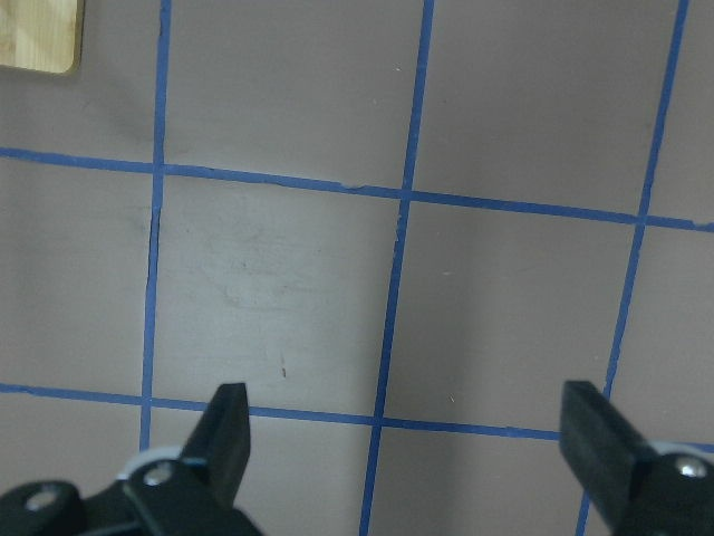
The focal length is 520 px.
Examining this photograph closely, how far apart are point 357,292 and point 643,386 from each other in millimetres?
319

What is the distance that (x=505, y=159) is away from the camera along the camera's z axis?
505 millimetres

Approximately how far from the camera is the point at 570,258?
20.63 inches

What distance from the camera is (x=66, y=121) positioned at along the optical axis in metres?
0.48

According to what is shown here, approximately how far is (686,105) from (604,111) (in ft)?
0.27

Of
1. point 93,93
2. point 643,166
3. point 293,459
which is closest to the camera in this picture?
point 93,93

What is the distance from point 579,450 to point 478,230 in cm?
39.8

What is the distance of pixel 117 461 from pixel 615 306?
0.54 metres

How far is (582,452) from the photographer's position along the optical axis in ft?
0.42

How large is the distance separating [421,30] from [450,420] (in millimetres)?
387

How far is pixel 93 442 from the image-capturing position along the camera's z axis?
53.5 centimetres

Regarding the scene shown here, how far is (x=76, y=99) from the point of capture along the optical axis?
48.1 cm

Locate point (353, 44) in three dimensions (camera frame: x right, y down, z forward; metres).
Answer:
(-0.012, -0.205, 0.482)

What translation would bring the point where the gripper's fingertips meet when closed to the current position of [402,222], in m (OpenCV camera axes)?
(0.024, -0.081, 0.352)

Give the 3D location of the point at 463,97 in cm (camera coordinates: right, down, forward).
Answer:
(9.2, -16.0, 49.4)

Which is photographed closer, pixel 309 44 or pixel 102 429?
pixel 309 44

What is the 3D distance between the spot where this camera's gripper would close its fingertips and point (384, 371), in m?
0.38

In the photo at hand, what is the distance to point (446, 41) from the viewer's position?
1.592ft

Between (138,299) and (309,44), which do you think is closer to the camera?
(309,44)

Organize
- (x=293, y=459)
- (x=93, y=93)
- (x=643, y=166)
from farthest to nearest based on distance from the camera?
1. (x=293, y=459)
2. (x=643, y=166)
3. (x=93, y=93)

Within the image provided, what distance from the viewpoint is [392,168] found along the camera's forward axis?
502 mm

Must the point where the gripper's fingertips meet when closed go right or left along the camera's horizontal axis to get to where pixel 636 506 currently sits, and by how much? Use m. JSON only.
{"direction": "right", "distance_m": 0.031}

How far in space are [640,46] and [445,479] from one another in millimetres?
475

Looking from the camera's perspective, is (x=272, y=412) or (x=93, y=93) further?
(x=272, y=412)

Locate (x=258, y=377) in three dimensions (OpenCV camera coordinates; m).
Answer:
(-0.110, 0.114, 0.531)

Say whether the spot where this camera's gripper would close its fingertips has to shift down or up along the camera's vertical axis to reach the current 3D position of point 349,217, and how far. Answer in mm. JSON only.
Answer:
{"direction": "up", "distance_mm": 86}

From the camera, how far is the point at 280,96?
487mm
